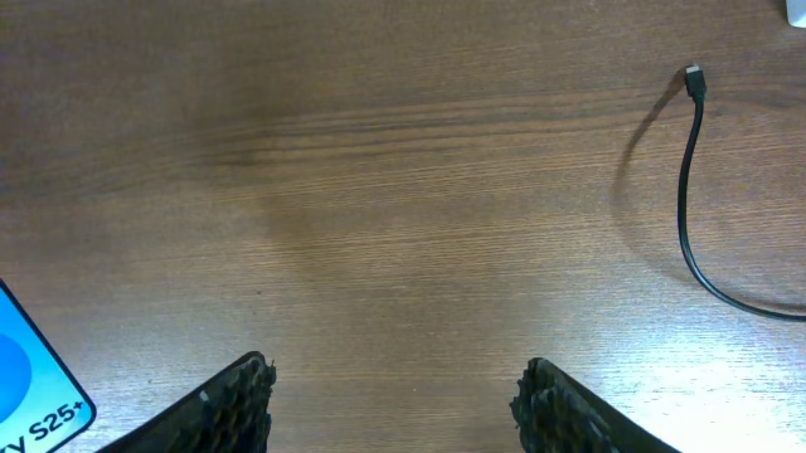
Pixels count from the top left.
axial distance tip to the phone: 0.086 meters.
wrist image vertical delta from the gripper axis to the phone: Down by 0.108 meters.
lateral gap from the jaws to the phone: Left by 0.192 meters.
